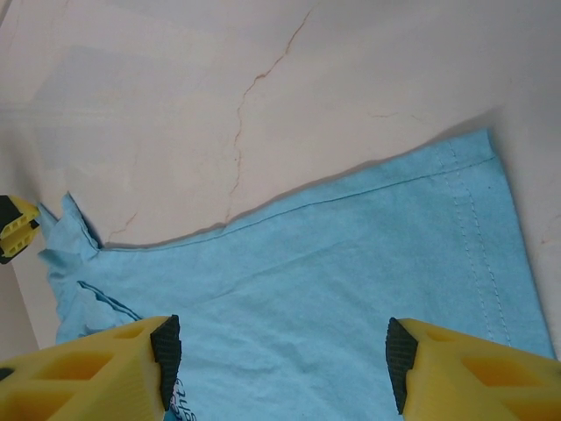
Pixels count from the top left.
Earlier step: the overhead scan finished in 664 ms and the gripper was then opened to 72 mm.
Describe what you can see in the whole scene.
A light blue piece of fabric with stitched hems lies on a pale surface with thin brownish crack-like lines. It is mostly flat but bunched up on the left, with a patch of dark print showing near the bottom. Two yellow and black gripper fingers reach in from the bottom corners, and another yellow and black part shows at the left edge.
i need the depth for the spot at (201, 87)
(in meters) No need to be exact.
0.24
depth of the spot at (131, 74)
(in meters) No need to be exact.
0.28
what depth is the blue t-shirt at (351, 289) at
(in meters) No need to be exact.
0.20
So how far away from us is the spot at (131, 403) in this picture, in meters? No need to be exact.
0.07
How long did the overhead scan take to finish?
The overhead scan took 664 ms.
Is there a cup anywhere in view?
No, there is no cup in view.
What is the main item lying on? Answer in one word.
Table
